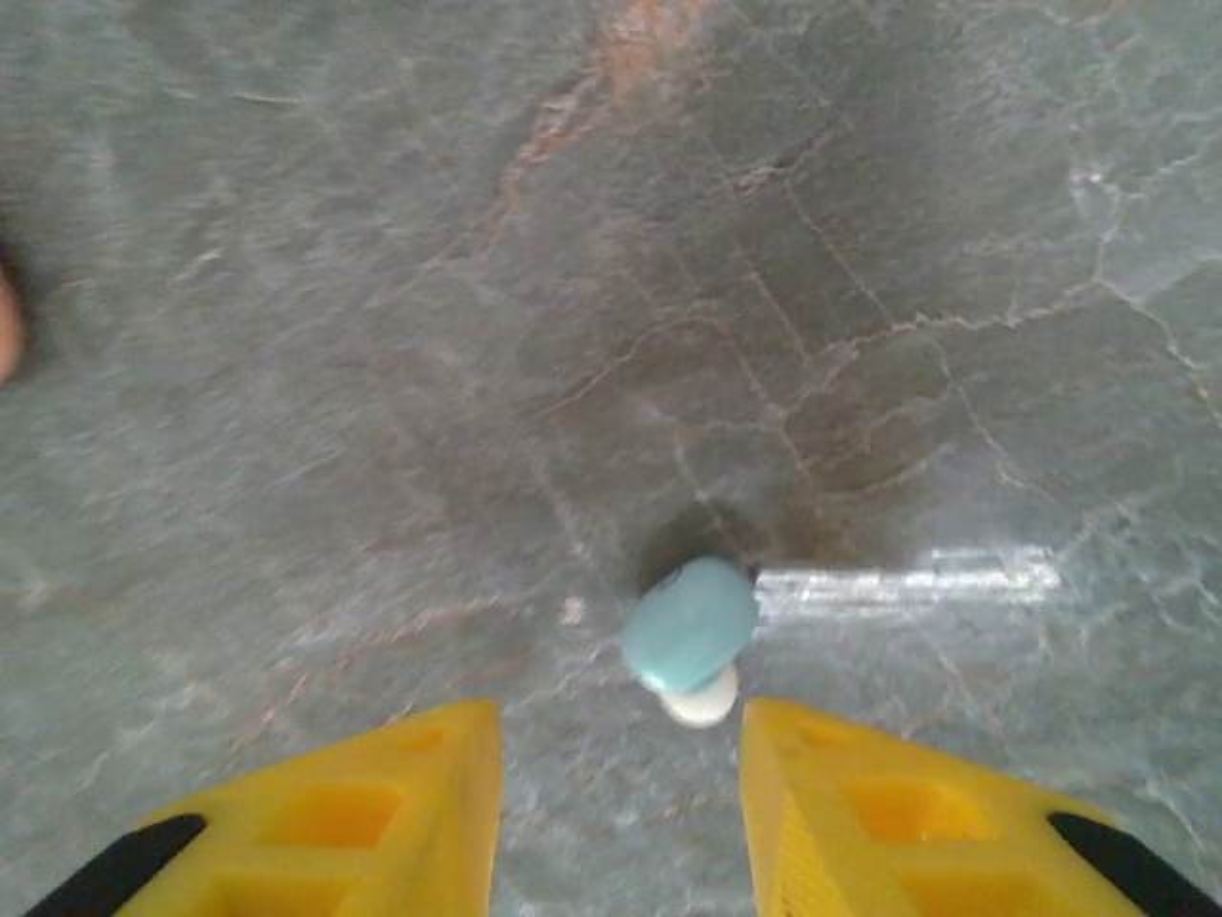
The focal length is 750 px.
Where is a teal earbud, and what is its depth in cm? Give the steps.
Position in the image: (688, 627)
Endpoints: (651, 688), (753, 587)
Apparent size = √((753 - 651)² + (688 - 587)²) = 144 px
Physical size ≈ 2.0 cm
Distance = focal length · physical size / apparent size = 750 · 2.0 / 144 = 10.4 cm
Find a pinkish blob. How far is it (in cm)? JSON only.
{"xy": [6, 316], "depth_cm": 11.4}
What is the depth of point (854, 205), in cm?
8.7
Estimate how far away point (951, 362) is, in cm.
9.2
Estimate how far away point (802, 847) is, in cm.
6.5
